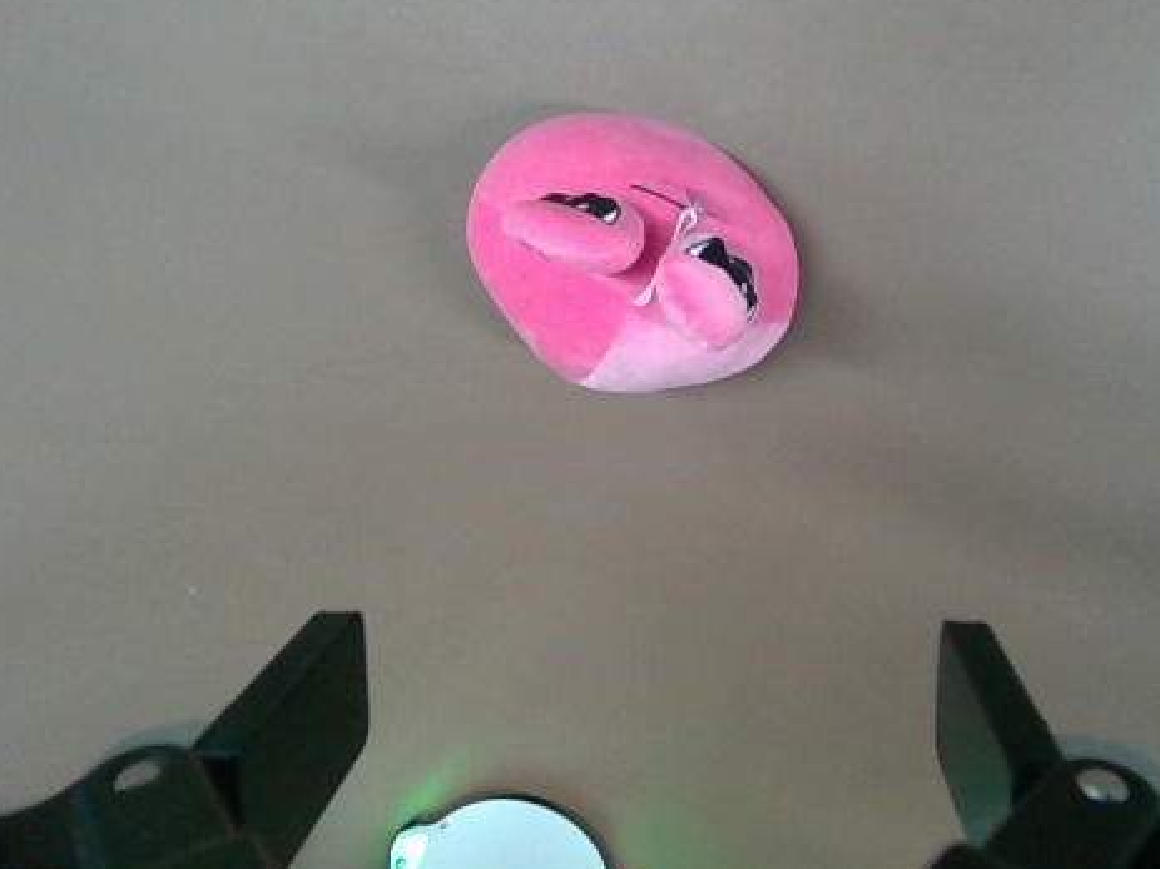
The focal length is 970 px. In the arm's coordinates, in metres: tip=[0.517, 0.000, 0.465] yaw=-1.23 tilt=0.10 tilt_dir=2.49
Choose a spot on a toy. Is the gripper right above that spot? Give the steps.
Toy: pixel (630, 254)
Where the gripper would land: (752, 334)
Error right in the picture ≈ -0.049 m
Error up in the picture ≈ 0.049 m
Picture right, in the arm's axes = (cos(yaw), sin(yaw)) = (cos(-1.23), sin(-1.23)) = (0.334, -0.942)
Picture up, in the arm's axes = (-sin(yaw), cos(yaw)) = (0.942, 0.334)
Move = error right × picture right + error up × picture up = -0.049 × (0.334, -0.942) + 0.049 × (0.942, 0.334) = (0.030, 0.063) m
New position = tip + move = (0.517, 0.000) + (0.030, 0.063) = (0.547, 0.063) m
Distance to move = √(0.030² + 0.063²) = 0.070 m
Lined up (within 0.02 m)? 0.070 ≥ 0.02, so no
